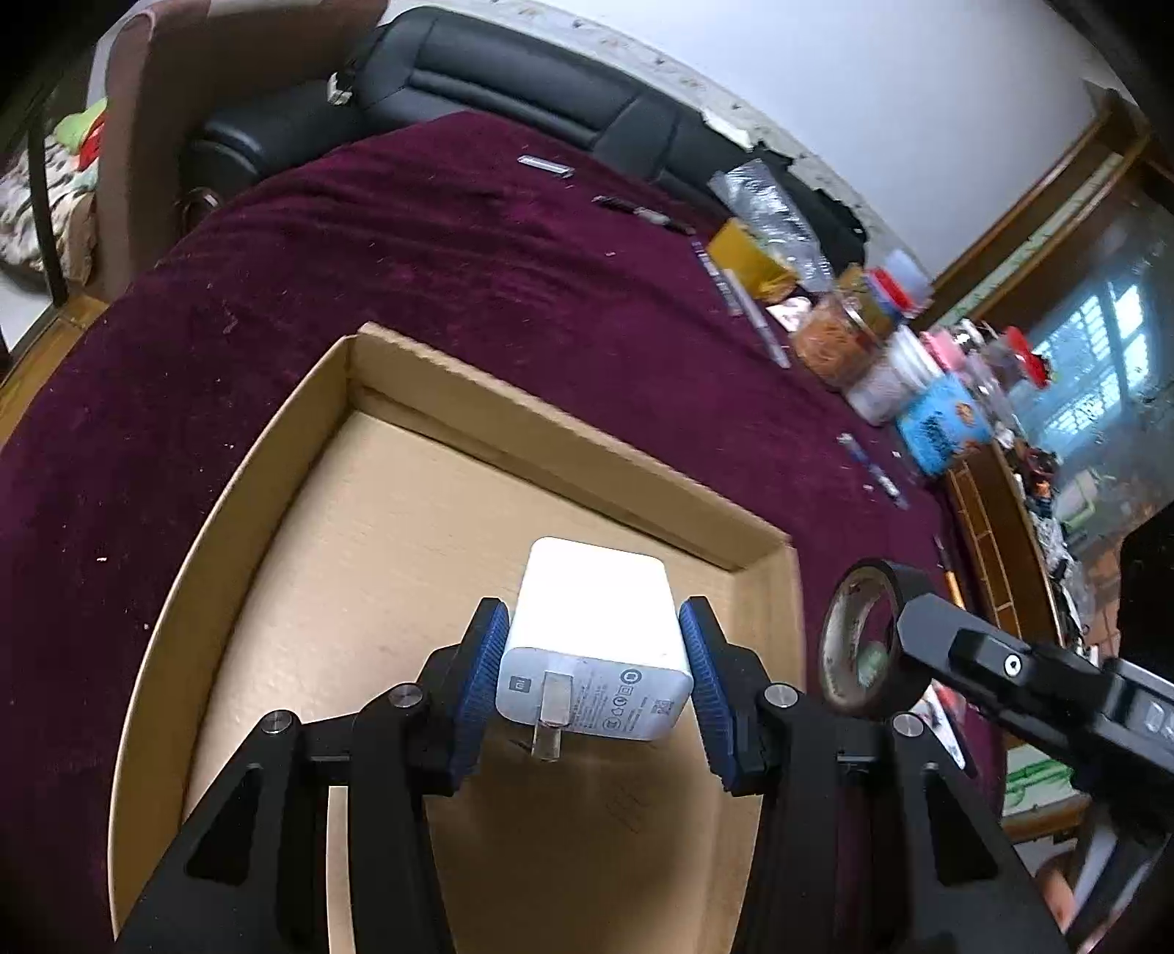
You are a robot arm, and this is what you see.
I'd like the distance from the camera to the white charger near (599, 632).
Depth: 10.1 centimeters.
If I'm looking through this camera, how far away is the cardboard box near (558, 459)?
Depth: 16.7 centimeters.
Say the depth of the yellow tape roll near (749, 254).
About 41.3 centimeters.
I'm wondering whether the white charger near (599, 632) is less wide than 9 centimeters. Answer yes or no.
Yes
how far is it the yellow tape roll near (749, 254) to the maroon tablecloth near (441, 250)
About 34.0 centimeters.
